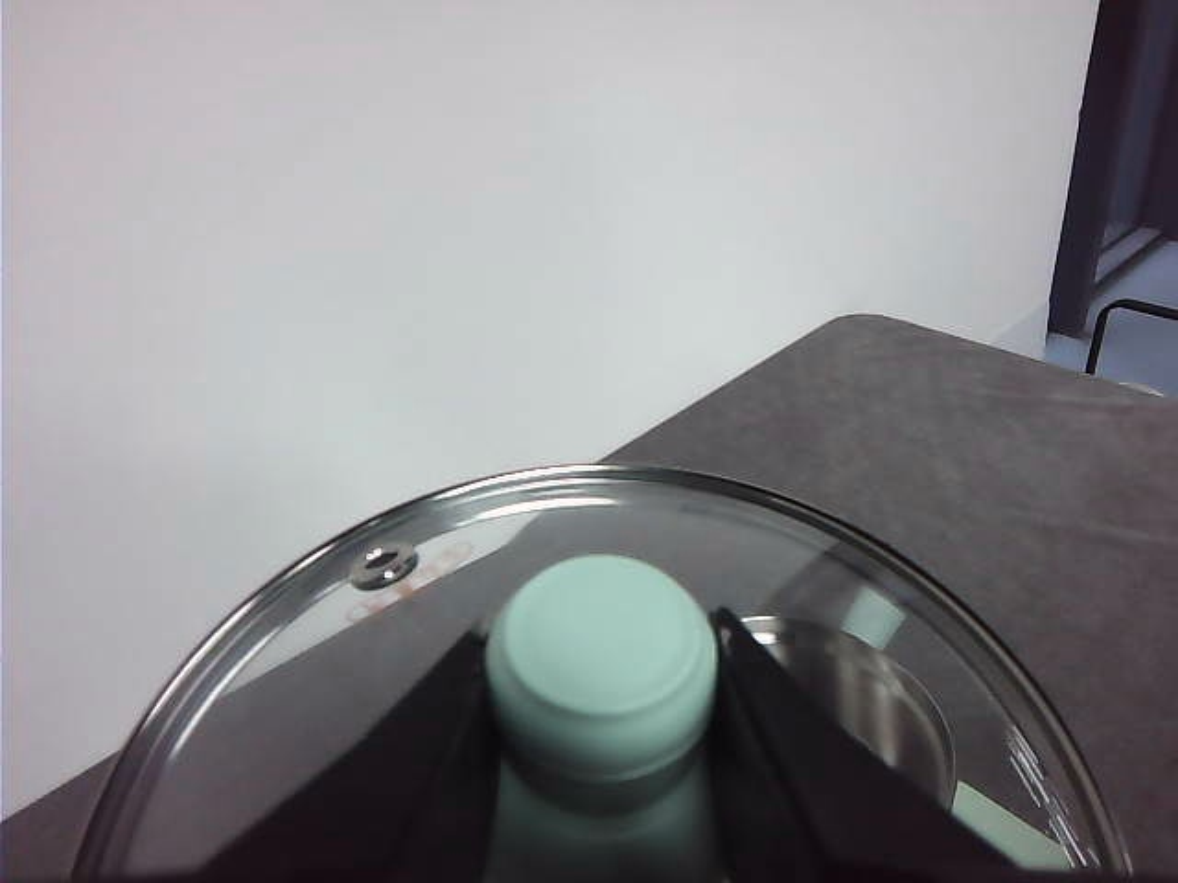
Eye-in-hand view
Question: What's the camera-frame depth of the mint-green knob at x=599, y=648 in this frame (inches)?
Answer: 4.1 in

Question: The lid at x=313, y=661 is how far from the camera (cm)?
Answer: 15.7 cm

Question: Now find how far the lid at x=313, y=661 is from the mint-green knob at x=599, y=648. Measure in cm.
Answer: 7.7 cm

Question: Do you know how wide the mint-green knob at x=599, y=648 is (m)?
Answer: 0.028 m

